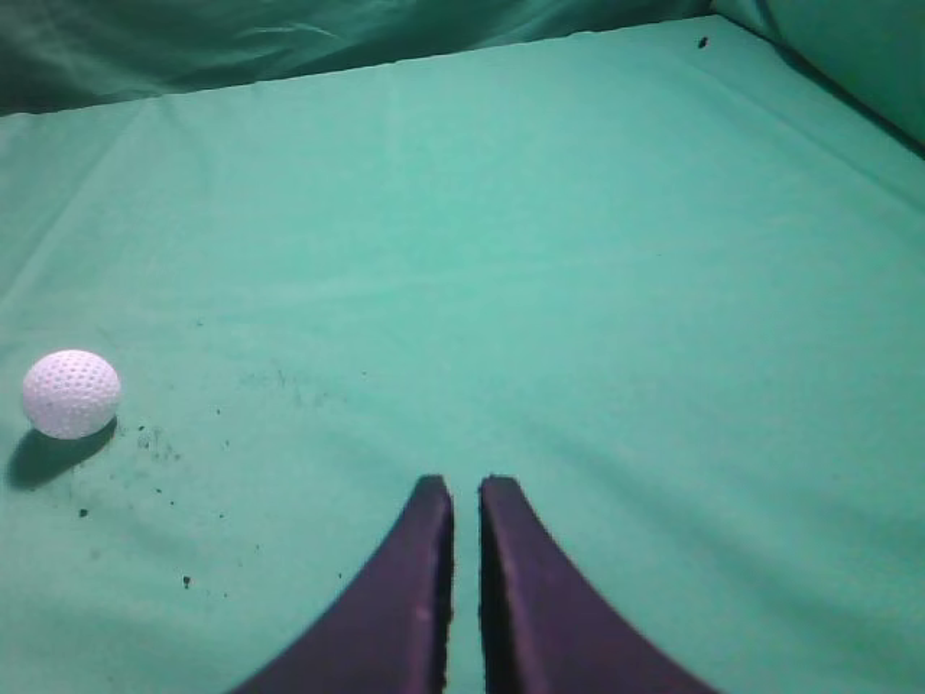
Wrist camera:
1. Exercise: find the lateral displacement from the fingertips to the ball. Answer in mm. No need to be exact.
The left/right gap between the gripper fingers and the ball measures 166 mm to the left.
